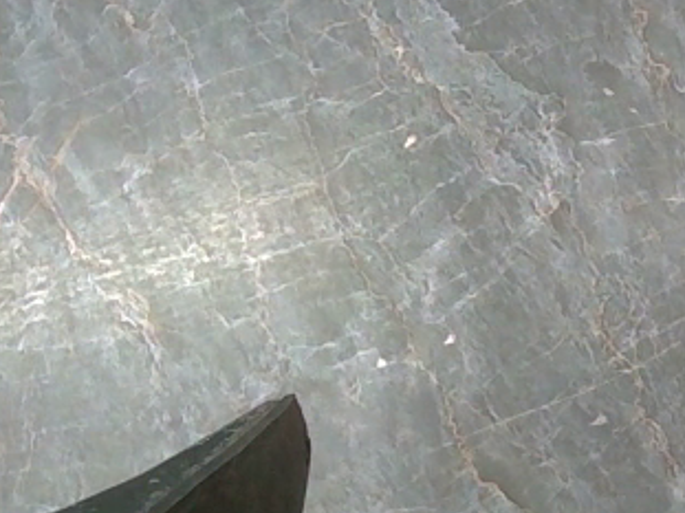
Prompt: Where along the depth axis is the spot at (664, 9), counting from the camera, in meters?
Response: approx. 0.348 meters

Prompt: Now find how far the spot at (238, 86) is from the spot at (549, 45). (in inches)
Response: approx. 4.4 inches

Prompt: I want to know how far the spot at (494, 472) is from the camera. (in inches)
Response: approx. 12.2 inches

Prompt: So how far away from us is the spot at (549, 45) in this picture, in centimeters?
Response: approx. 34.9 centimeters

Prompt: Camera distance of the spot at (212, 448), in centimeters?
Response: approx. 12.6 centimeters

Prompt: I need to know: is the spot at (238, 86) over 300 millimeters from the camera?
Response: yes

